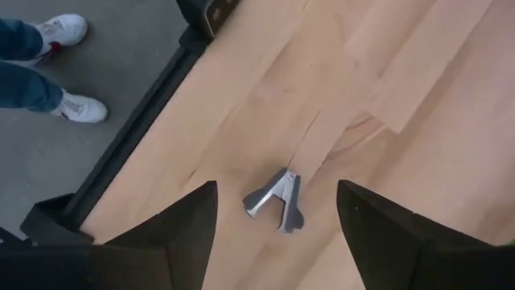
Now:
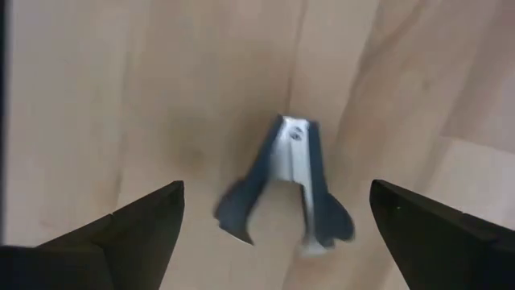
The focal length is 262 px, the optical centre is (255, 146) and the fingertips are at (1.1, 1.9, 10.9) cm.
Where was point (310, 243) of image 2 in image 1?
[281, 228]
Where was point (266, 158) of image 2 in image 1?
[274, 184]
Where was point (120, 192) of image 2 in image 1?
[191, 178]
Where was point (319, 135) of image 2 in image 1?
[300, 182]
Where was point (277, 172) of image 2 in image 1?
[276, 192]
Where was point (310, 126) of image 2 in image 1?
[296, 177]
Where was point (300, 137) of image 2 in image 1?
[291, 180]
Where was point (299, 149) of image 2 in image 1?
[289, 185]
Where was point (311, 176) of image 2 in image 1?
[290, 198]
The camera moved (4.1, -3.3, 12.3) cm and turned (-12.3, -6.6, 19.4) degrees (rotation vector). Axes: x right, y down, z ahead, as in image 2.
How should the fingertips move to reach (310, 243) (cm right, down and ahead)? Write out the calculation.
Match in image 1: (281, 228)
Lens distortion: small
With the camera's turn undone = (281, 228) rotated by (12.3, 6.6, -19.4) degrees = (326, 153)
Disparity in y = 153 - 243 = -90 px
Pixels from centre = 153 - 146 = 7 px
Depth = (focal length × move down - pixels from centre × move ahead) / disparity = (262 × (-3.3) - 7 × 12.3) / (-90) = (-864.6 - 86.1) / (-90) = -950.7 / (-90) = 10.6 cm
Right of the camera = (x - centre x) × depth / focal length = (310 - 255) × 10.6 / 262 = 2.2 cm
Down from the camera = (y - centre y) × depth / focal length = (243 - 146) × 10.6 / 262 = 3.9 cm
Offset = (right, down, depth) - fingertips = (2.2, 3.9, 10.6) - (1.1, 1.9, 10.9) = (1.1, 2.0, -0.3) cm
Between the fingers? no
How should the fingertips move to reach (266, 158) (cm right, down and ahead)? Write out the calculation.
Match in image 1: (274, 184)
Lens distortion: small
With the camera's turn undone = (274, 184) rotated by (12.3, 6.6, -19.4) degrees = (306, 115)
Disparity in y = 115 - 158 = -43 px
Pixels from centre = 115 - 146 = -31 px
Depth = (focal length × move down - pixels from centre × move ahead) / disparity = (262 × (-3.3) - (-31) × 12.3) / (-43) = (-864.6 - (-381.3)) / (-43) = -483.3 / (-43) = 11.2 cm
Right of the camera = (x - centre x) × depth / focal length = (266 - 255) × 11.2 / 262 = 0.5 cm
Down from the camera = (y - centre y) × depth / focal length = (158 - 146) × 11.2 / 262 = 0.5 cm
Offset = (right, down, depth) - fingertips = (0.5, 0.5, 11.2) - (1.1, 1.9, 10.9) = (-0.6, -1.4, 0.3) cm
Between the fingers? maybe
